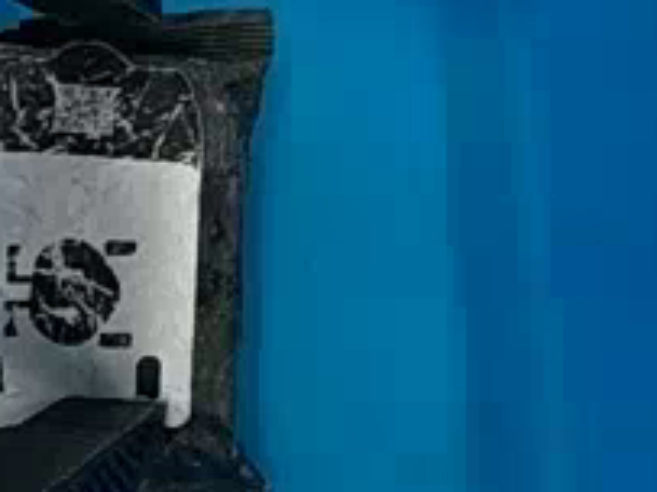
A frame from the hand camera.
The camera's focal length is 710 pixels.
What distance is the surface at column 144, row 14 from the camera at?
Close to 19 cm.
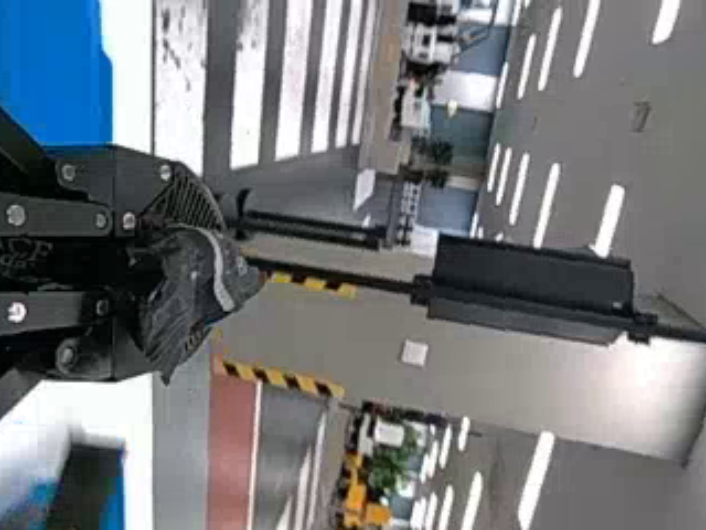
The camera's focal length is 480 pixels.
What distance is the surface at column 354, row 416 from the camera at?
Close to 940 cm.
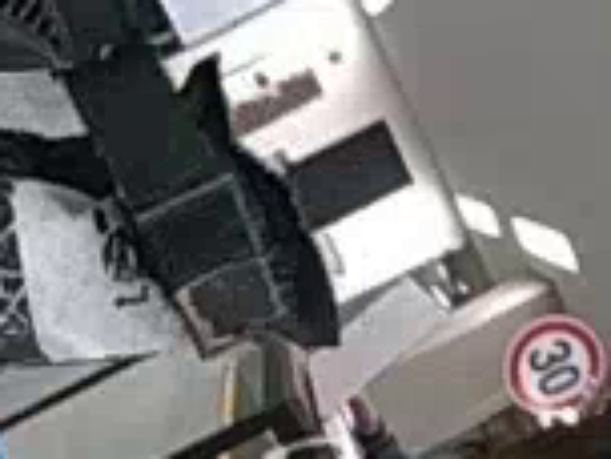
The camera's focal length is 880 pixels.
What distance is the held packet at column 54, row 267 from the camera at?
Close to 25 cm.
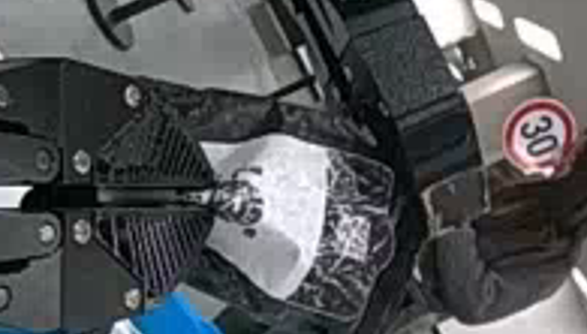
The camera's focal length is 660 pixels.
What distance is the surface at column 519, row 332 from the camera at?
Close to 933 cm.
